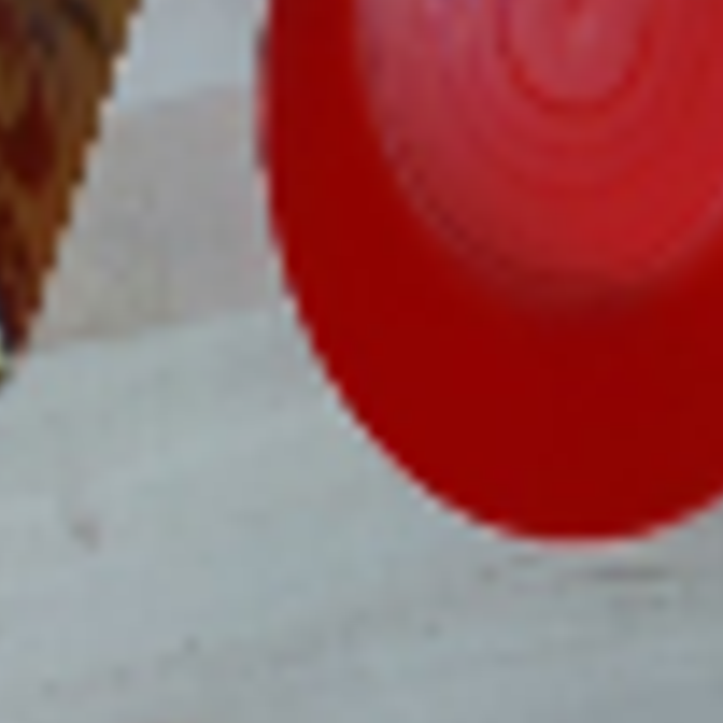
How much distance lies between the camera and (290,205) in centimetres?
31.8

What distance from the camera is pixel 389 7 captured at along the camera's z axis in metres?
0.333

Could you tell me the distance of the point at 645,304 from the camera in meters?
0.344

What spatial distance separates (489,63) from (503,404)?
0.049 m

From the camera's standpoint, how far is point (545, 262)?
13.62 inches

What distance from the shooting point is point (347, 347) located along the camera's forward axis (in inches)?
12.80

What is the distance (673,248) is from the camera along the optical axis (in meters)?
0.344

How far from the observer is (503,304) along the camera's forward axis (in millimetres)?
346

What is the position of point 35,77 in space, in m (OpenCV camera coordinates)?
(-0.047, -0.031, 0.259)

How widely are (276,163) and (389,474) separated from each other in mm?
74

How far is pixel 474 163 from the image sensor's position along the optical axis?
342 mm

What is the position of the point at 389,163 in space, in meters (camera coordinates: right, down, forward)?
(0.006, -0.029, 0.340)

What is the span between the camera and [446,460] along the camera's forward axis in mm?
329

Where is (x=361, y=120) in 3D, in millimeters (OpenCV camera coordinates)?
(0, -35, 335)
